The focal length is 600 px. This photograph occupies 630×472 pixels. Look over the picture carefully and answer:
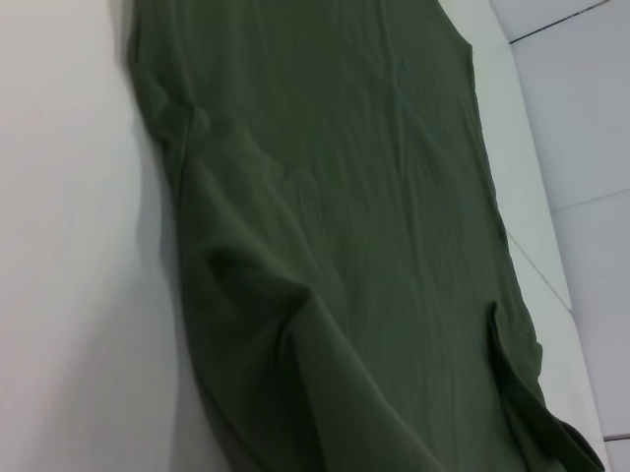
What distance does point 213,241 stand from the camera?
215 mm

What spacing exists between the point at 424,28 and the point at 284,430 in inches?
19.67

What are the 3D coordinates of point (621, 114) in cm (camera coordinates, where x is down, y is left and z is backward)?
(-21.2, -52.9, -102.2)

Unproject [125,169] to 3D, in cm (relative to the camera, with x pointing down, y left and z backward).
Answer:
(-2.4, 6.2, -20.5)

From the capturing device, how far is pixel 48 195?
176 mm

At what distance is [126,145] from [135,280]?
0.049 m

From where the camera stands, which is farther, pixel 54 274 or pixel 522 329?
pixel 522 329

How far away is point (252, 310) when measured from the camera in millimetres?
218

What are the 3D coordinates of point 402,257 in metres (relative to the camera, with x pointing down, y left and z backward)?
(0.011, -0.061, -0.392)

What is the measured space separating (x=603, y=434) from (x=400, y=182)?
0.651m

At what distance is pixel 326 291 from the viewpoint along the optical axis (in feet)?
0.932

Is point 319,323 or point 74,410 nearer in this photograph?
point 74,410

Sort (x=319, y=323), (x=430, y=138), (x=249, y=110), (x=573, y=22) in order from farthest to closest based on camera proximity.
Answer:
(x=573, y=22) > (x=430, y=138) > (x=249, y=110) > (x=319, y=323)

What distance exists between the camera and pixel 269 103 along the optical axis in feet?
0.983

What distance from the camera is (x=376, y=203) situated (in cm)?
38.3

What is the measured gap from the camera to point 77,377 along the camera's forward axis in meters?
0.167

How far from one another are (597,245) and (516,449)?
0.598m

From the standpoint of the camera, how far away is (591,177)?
1019mm

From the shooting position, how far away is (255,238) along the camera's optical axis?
230 millimetres

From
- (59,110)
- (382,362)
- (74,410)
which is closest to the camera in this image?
(74,410)

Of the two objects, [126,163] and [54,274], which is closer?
[54,274]

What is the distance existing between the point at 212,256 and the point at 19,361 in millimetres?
77
